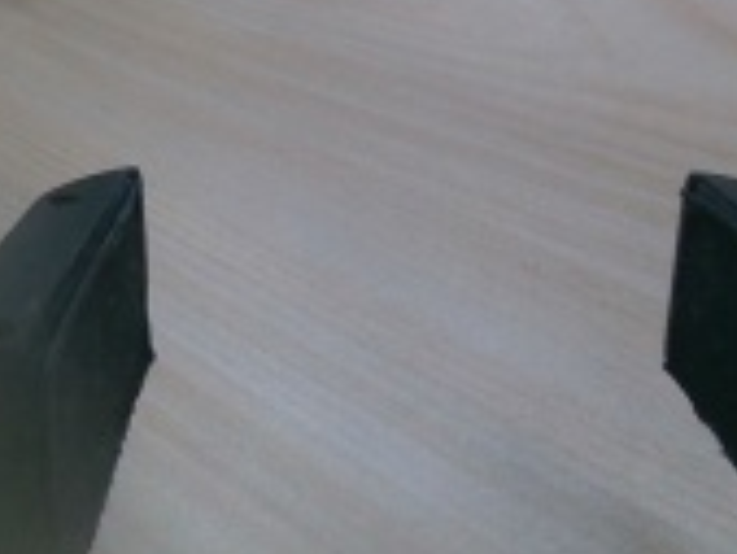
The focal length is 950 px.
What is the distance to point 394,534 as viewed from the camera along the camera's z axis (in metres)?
0.143

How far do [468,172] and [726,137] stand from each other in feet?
0.152

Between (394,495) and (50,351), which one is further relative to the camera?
(394,495)

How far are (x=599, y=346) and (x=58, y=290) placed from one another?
9.9 centimetres

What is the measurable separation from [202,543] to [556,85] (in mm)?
106

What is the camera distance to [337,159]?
0.601ft

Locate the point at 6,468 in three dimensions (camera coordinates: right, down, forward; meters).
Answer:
(-0.027, 0.014, 0.070)

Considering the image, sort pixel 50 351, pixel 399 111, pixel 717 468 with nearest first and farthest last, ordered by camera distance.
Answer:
pixel 50 351 → pixel 717 468 → pixel 399 111

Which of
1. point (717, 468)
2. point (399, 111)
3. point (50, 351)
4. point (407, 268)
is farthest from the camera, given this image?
point (399, 111)

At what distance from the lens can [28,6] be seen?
0.226 meters

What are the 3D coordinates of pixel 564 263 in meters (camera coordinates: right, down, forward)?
(0.033, -0.003, 0.163)

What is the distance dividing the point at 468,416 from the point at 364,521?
2.2 cm

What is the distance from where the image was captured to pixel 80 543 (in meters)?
0.079

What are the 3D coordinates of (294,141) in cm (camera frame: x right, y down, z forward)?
(-1.5, -2.7, 18.7)

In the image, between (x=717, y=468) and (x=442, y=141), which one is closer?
(x=717, y=468)

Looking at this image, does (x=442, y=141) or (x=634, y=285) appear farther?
(x=442, y=141)

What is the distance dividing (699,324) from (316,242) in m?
0.086

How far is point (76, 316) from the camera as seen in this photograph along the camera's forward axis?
0.076 metres

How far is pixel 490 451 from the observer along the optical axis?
0.147 m

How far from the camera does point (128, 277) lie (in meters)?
0.092

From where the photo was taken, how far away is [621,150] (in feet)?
0.569

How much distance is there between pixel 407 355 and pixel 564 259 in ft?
0.103

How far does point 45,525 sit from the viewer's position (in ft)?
0.236
